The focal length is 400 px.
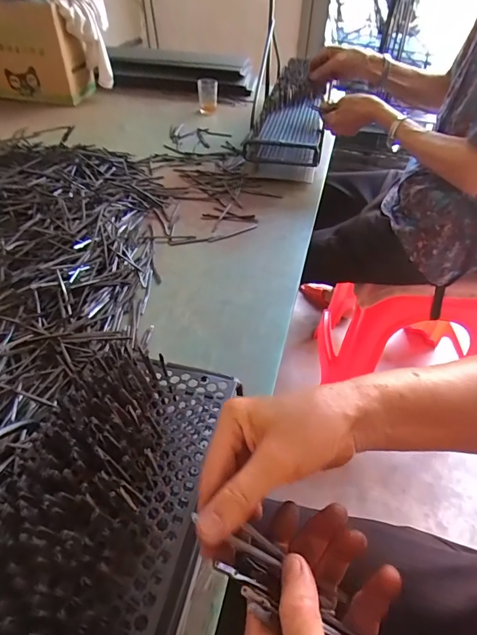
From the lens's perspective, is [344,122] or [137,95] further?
[137,95]

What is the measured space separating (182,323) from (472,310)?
0.696 m

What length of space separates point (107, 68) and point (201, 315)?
3.522ft

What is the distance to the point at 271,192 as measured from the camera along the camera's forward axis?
0.821 metres

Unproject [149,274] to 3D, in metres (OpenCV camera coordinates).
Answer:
(-0.134, -0.064, 0.603)

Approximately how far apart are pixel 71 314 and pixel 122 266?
0.119 m

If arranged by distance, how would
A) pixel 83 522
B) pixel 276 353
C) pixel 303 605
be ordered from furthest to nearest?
pixel 276 353 > pixel 83 522 > pixel 303 605

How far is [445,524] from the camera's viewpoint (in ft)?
3.179

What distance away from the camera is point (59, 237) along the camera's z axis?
1.985ft

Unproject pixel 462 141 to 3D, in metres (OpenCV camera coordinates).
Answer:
(0.359, -0.283, 0.643)

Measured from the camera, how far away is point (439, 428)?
0.289 m

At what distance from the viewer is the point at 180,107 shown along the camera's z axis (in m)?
1.226

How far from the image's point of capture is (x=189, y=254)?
2.144ft

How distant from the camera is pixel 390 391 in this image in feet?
0.866

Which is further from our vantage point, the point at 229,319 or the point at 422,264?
the point at 422,264

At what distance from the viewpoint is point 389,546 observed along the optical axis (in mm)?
374

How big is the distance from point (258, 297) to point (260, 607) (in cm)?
41.2

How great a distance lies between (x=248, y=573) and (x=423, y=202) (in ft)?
2.353

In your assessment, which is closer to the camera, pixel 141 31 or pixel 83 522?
pixel 83 522

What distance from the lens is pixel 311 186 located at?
0.827 metres

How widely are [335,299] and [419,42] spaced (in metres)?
1.850

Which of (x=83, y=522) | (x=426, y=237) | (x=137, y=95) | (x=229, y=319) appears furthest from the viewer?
(x=137, y=95)

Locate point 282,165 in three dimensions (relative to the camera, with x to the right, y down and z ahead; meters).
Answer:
(0.091, -0.312, 0.826)
